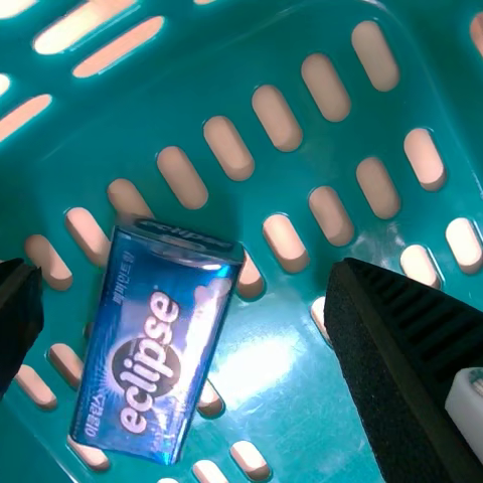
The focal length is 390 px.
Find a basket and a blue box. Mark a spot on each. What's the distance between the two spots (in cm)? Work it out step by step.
Basket: at (317, 133), depth ≈ 12.9 cm
Blue box: at (134, 372), depth ≈ 12.3 cm
Offset in the image plane ≈ 9.7 cm
Depth offset = 12.9 - 12.3 = 0.6 cm
Straight-line distance = sqrt(offset in the image plane^2 + depth offset^2) = sqrt(9.7^2 + 0.6^2) = 9.7 cm
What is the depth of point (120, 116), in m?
0.13
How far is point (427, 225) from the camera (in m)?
0.14
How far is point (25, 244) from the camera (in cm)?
13.6
